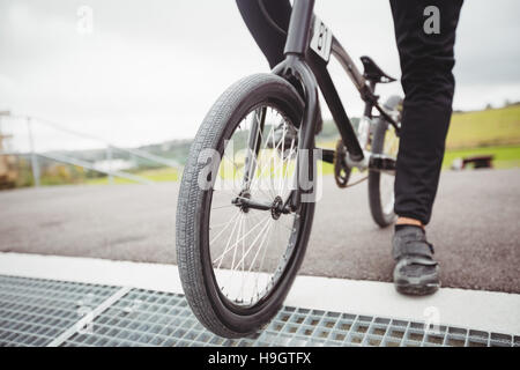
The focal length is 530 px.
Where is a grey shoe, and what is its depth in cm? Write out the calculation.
Position in the image: (414, 263)
Endpoints: (406, 226), (421, 295)
Span in the image = √((421 − 406)² + (295 − 226)²) = 71 px
Physical span ≈ 16.8 cm
Depth = focal length × physical span ÷ span in the image = 530 × 16.8 ÷ 71 = 125.4 cm
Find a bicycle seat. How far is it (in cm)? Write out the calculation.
Position in the image: (374, 72)
Endpoints: (361, 59), (387, 82)
Span in the image = √((387 − 361)² + (82 − 59)²) = 35 px
Physical span ≈ 11.4 cm
Depth = focal length × physical span ÷ span in the image = 530 × 11.4 ÷ 35 = 172.6 cm
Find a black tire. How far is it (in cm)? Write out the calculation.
Position in the image: (201, 204)
Endpoints: (220, 333), (245, 79)
Span in the image = √((245 − 220)² + (333 − 79)²) = 255 px
Physical span ≈ 46.9 cm
Depth = focal length × physical span ÷ span in the image = 530 × 46.9 ÷ 255 = 97.5 cm
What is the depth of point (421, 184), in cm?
131.1
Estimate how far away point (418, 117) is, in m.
1.304
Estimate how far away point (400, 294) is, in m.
1.252
